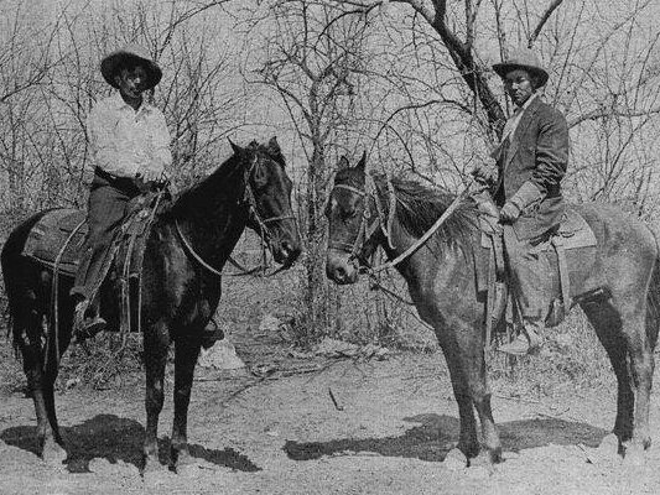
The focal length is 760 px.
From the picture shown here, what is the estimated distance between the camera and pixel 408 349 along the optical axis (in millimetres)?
10045

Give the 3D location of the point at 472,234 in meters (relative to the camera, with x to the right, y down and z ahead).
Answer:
(1.12, -0.10, 5.98)

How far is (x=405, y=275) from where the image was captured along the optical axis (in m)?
5.95

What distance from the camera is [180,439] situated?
6018mm

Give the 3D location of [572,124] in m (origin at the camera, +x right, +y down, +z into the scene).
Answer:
(2.81, -1.43, 8.85)

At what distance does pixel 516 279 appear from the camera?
5841mm

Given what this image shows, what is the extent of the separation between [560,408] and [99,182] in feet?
16.1

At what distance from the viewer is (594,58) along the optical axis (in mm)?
8589

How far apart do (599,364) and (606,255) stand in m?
2.56

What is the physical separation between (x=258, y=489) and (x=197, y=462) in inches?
31.6

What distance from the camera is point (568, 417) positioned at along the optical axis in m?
7.39

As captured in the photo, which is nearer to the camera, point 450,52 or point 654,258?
point 654,258

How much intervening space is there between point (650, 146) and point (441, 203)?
161 inches

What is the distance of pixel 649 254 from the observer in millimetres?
6429

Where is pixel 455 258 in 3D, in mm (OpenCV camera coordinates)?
(959, 81, 5854)

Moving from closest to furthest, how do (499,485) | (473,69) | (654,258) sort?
(499,485), (654,258), (473,69)

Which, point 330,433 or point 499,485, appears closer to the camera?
point 499,485

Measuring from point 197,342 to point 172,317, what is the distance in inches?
11.3

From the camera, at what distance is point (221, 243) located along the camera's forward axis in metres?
5.76

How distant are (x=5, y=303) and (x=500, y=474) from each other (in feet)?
27.7

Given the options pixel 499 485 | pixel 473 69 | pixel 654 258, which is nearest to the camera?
pixel 499 485

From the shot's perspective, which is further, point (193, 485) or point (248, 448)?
point (248, 448)

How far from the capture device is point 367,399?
8.19m
